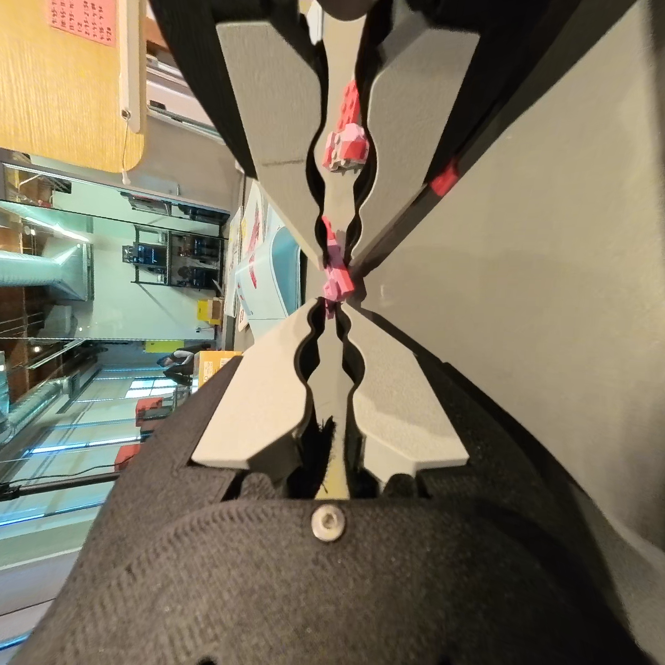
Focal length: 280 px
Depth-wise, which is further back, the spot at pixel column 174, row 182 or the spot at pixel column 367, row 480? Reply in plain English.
That's the spot at pixel column 174, row 182.
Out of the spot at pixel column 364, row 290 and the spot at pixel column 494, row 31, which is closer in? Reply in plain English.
The spot at pixel column 494, row 31 is closer to the camera.
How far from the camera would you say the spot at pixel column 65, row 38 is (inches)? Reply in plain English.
Maybe 14.5 inches.
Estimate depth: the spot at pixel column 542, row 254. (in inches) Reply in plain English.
It's roughly 3.1 inches from the lens.
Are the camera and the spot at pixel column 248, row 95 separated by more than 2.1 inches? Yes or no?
yes
